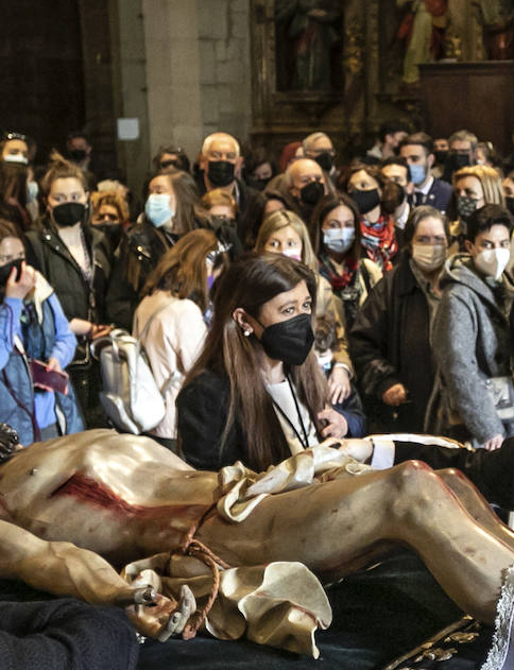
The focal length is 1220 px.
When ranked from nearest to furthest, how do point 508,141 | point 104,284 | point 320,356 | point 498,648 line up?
point 498,648 → point 320,356 → point 104,284 → point 508,141

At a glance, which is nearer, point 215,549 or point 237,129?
point 215,549

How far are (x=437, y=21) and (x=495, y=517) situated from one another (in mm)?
14030

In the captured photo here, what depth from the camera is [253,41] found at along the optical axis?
15.1 metres

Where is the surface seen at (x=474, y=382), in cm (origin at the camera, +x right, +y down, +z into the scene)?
(80, 18, 457)

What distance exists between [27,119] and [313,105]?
3731 mm

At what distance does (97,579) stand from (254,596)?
11.5 inches

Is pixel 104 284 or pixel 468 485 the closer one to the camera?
pixel 468 485

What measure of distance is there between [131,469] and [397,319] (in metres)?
2.69

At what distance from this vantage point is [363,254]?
595 centimetres

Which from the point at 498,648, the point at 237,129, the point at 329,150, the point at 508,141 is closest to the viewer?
the point at 498,648

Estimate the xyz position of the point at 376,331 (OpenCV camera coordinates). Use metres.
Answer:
(0.51, -0.02, 5.22)

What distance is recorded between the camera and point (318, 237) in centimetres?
590

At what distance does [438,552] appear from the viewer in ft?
7.20

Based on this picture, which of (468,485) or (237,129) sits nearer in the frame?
(468,485)

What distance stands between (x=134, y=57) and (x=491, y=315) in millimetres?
10099

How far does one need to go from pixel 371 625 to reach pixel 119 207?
518 cm

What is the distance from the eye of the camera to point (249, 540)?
243cm

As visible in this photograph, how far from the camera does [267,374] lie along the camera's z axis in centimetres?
329

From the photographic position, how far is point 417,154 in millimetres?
8223

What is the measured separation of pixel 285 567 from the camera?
2292 mm

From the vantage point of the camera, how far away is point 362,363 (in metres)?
5.17

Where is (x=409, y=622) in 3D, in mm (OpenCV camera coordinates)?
(287, 542, 2344)
